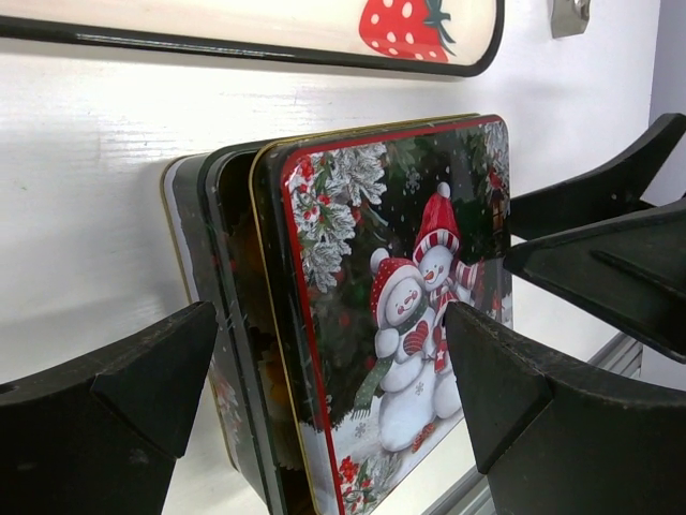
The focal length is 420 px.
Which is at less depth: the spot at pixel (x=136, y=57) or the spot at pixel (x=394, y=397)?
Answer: When the spot at pixel (x=136, y=57) and the spot at pixel (x=394, y=397) are compared by distance to the camera, the closer is the spot at pixel (x=136, y=57).
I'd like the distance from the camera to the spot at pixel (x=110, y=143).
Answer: The spot at pixel (x=110, y=143) lies at roughly 16 centimetres from the camera.
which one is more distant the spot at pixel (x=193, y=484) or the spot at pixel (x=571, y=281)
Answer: In terms of distance to the camera, between the spot at pixel (x=193, y=484) and the spot at pixel (x=571, y=281) the larger belongs to the spot at pixel (x=193, y=484).
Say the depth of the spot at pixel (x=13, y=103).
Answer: The depth of the spot at pixel (x=13, y=103) is 14 centimetres.
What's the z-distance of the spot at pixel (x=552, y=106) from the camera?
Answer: The camera depth at the spot at pixel (x=552, y=106) is 39 centimetres.
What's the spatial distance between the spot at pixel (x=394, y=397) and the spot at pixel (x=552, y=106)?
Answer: As the crow flies, the spot at pixel (x=394, y=397) to the spot at pixel (x=552, y=106) is 33 centimetres.
